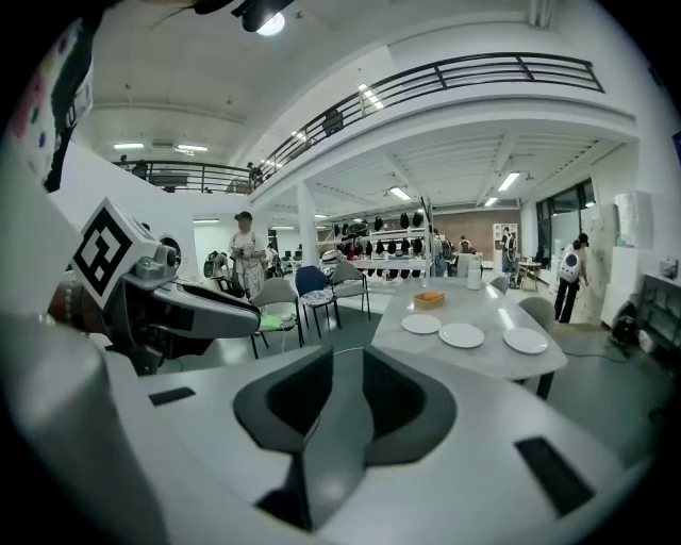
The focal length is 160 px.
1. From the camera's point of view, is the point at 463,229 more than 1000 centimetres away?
No.
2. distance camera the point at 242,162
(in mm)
I'd say 4466 millimetres.
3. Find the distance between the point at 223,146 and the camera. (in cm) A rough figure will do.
The depth is 389 centimetres.
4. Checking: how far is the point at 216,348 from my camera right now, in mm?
It's about 1618 millimetres away.
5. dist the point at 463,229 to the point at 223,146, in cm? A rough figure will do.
I'd say 870 centimetres.
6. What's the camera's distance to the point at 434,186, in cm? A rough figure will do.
Looks like 383 centimetres.
